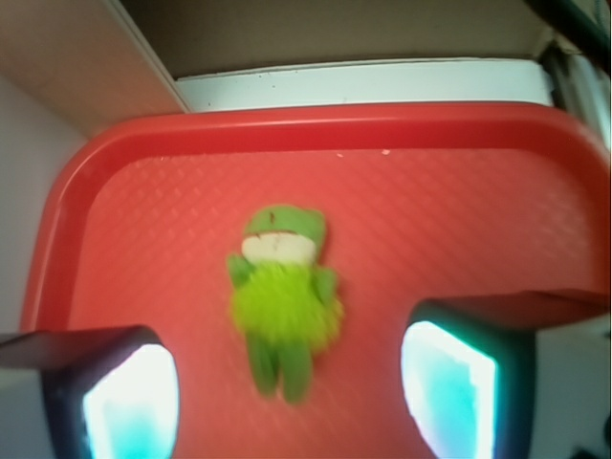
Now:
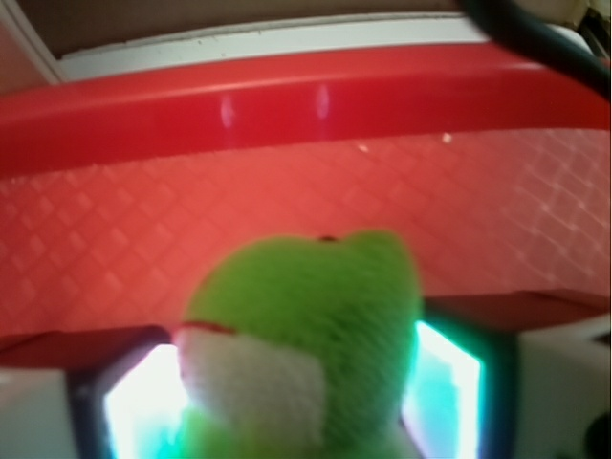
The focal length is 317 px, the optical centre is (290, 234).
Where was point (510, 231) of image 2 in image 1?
[406, 205]
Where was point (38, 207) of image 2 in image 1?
[176, 173]
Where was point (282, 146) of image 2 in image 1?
[299, 151]
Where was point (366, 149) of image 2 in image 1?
[341, 156]
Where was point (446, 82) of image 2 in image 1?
[383, 125]
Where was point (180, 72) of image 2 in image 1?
[250, 113]
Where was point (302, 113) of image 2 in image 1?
[309, 136]
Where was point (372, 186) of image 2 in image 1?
[340, 176]
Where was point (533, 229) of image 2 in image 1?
[420, 205]
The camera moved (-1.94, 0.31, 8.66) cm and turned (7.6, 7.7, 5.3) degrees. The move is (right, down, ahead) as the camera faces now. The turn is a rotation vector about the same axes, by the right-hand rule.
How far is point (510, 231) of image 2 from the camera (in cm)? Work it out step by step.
Match in image 1: (406, 205)
Lens distortion: too large to triangulate
Estimated depth ≈ 7.6 cm
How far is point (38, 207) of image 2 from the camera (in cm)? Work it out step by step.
Match in image 1: (176, 173)
Lens distortion: too large to triangulate
Estimated depth ≈ 8.3 cm
